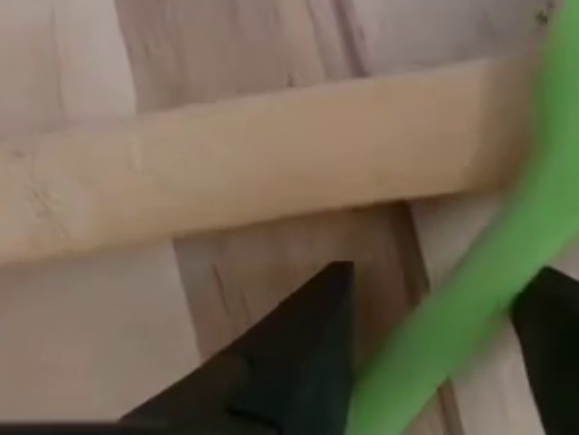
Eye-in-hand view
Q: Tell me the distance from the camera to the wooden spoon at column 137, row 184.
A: roughly 4.0in
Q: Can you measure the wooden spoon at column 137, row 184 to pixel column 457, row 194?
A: roughly 2.0in
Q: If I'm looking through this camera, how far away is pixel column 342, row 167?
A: roughly 3.7in
